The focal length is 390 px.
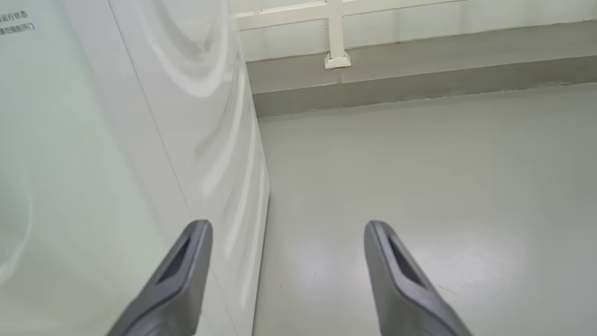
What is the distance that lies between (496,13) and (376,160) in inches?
28.89

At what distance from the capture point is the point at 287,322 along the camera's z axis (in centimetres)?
57.6

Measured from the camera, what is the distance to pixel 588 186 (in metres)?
0.744

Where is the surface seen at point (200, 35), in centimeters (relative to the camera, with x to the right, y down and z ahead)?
(-11.4, -15.2, 45.3)

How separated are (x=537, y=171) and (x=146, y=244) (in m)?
0.782

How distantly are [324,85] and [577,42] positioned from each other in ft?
2.362

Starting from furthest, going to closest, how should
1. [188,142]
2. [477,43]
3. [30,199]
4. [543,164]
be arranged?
[477,43], [543,164], [188,142], [30,199]

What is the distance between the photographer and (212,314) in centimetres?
38.5

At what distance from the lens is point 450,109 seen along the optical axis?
105.7cm

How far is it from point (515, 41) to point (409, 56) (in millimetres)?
310

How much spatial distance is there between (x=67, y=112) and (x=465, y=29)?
4.330 feet

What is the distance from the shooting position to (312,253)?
27.14 inches

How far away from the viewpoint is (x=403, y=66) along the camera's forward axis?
115.3 centimetres

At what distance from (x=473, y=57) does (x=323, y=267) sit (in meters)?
0.810

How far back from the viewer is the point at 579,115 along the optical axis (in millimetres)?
947

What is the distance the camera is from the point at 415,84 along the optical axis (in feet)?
3.628

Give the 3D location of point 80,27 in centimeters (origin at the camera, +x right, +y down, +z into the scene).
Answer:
(-12.5, -8.1, 22.0)

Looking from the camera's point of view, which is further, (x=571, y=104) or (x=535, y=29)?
(x=535, y=29)

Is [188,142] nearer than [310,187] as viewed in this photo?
Yes

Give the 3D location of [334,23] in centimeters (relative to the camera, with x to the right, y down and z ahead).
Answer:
(9.9, -41.3, 115.3)

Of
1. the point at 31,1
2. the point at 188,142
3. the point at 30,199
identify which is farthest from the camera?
the point at 188,142

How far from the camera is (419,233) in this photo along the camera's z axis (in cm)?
69.9

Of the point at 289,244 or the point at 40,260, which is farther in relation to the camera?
the point at 289,244
